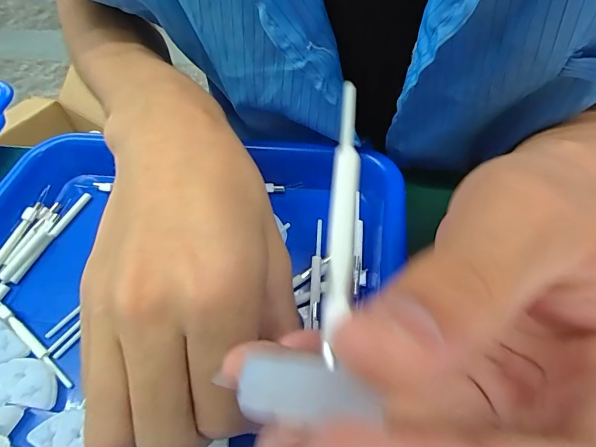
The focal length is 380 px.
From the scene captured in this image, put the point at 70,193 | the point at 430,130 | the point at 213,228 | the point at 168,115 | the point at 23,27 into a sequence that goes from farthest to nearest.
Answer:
the point at 23,27, the point at 70,193, the point at 430,130, the point at 168,115, the point at 213,228

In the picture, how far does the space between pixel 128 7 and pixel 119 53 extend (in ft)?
0.087

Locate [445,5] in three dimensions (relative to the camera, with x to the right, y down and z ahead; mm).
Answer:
(55, -82, 136)

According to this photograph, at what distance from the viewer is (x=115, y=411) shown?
0.439 ft

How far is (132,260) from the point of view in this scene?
133 mm

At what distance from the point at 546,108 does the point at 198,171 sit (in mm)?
173

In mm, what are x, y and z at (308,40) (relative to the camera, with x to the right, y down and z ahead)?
(5, -88, 177)

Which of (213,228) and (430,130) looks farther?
(430,130)

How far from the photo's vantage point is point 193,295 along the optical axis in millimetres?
122

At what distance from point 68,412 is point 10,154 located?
0.740 ft

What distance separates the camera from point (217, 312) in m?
0.123

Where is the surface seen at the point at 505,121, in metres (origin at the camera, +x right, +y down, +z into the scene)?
(0.112, -0.055, 0.200)

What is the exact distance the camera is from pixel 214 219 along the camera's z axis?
137mm

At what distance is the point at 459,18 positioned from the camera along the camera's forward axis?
13.6 cm

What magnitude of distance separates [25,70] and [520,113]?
1.918 m

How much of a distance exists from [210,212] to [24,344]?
14.4cm

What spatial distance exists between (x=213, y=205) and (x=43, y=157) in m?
0.187

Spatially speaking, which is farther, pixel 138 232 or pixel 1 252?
pixel 1 252

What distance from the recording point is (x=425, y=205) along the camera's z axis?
0.243 m

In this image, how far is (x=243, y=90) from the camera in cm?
21.9

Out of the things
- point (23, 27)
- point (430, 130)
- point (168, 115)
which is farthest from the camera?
point (23, 27)

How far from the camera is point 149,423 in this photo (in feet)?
0.419

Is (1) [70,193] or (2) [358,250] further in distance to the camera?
(1) [70,193]
